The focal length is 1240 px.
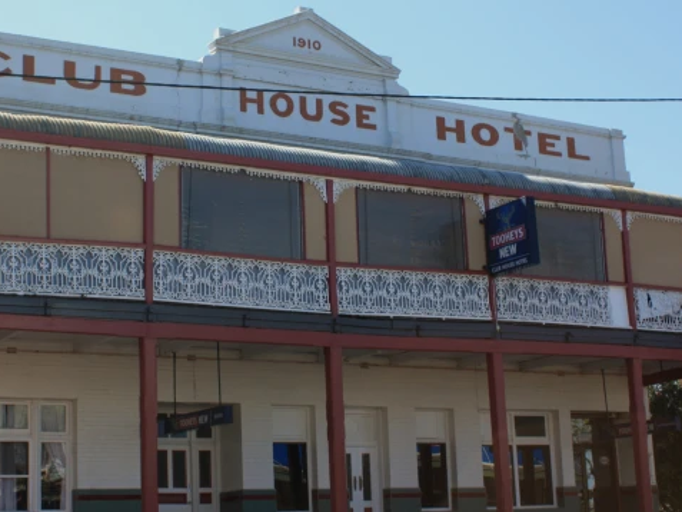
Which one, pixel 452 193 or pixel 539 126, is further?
pixel 539 126

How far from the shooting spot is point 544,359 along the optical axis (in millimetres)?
24778

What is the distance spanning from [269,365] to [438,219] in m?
4.07

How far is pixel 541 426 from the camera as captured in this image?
2629 centimetres

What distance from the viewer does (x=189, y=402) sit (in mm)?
21712

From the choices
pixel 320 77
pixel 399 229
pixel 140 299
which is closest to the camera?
pixel 140 299

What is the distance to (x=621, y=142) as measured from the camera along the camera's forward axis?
2927 cm

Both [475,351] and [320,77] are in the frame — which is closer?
[475,351]

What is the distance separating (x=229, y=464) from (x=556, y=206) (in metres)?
7.49

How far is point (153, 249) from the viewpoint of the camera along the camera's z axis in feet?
59.8

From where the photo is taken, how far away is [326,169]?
20014mm

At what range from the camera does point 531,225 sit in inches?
806

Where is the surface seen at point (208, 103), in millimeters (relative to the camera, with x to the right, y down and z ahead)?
(-2576, -2952, 23938)

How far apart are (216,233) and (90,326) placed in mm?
2962

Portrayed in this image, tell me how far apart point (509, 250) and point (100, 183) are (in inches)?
273

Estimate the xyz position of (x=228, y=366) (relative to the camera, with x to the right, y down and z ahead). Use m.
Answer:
(-2.02, 1.98, 22.15)

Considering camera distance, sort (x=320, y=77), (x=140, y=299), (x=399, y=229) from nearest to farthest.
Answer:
1. (x=140, y=299)
2. (x=399, y=229)
3. (x=320, y=77)

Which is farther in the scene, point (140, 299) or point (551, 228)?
point (551, 228)

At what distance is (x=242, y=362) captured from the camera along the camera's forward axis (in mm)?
22346

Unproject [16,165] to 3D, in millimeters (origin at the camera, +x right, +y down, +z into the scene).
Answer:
(-4667, -1306, 17631)

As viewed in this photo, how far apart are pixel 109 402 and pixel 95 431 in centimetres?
55

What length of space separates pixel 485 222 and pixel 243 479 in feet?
20.2

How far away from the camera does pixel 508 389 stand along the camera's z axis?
25396 millimetres
